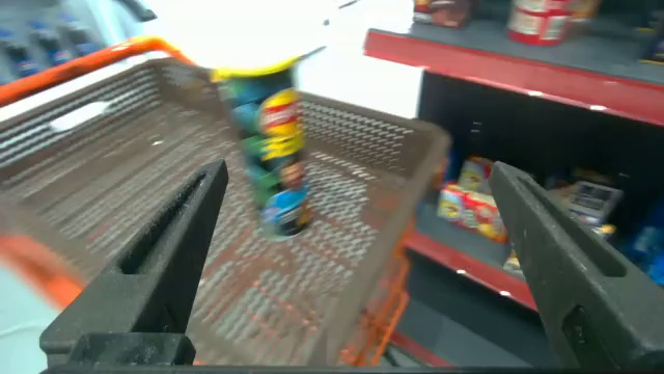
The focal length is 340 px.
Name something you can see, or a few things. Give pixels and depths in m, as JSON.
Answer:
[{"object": "basket", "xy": [104, 178], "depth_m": 0.488}]

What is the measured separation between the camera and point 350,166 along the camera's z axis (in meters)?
0.485

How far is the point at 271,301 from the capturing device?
358mm

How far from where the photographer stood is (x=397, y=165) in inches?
18.32

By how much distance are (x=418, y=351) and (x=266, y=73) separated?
881mm

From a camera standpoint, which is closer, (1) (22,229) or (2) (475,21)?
(1) (22,229)

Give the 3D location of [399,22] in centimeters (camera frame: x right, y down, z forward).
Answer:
(10.9, -27.0, 53.8)

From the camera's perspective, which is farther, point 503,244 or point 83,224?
point 503,244

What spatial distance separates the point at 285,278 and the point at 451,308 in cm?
75.5

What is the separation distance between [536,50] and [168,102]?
1.936ft

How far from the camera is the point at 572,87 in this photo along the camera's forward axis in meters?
0.412

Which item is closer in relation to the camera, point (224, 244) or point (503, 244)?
point (224, 244)

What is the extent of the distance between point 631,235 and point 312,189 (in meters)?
0.655

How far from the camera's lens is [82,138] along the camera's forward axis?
0.538 metres

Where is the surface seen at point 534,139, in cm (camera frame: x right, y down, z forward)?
(44.0, -11.3, 73.1)

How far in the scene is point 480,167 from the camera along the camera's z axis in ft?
2.574

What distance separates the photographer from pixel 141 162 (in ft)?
1.666

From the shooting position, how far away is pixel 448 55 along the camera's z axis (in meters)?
0.474
